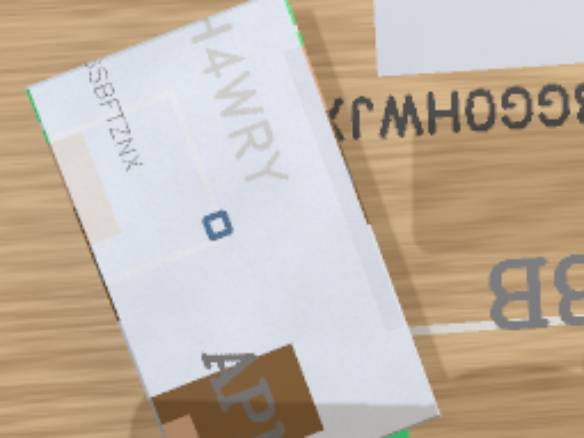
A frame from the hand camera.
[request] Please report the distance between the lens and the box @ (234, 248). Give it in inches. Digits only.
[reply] 8.6
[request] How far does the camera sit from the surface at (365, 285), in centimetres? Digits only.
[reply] 22.2
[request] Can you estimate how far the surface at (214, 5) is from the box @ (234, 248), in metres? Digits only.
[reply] 0.074
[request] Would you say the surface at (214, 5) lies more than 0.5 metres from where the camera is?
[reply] No
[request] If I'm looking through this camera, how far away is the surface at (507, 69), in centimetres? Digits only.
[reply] 26.4
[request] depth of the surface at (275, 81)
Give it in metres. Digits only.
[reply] 0.216
